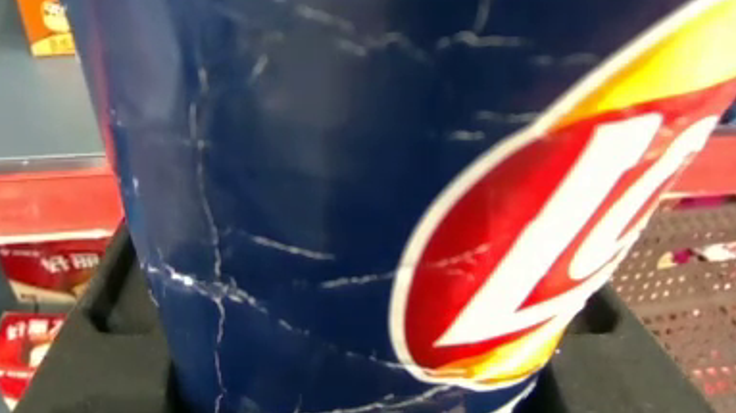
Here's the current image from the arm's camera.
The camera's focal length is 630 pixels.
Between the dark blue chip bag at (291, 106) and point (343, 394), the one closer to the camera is the dark blue chip bag at (291, 106).
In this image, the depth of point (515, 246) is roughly 5.6 centimeters.
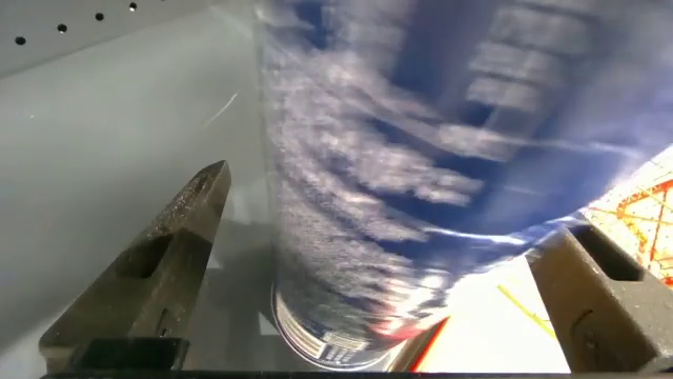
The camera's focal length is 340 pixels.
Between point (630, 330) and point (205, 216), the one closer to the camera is point (630, 330).
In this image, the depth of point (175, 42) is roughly 24.3 centimeters.
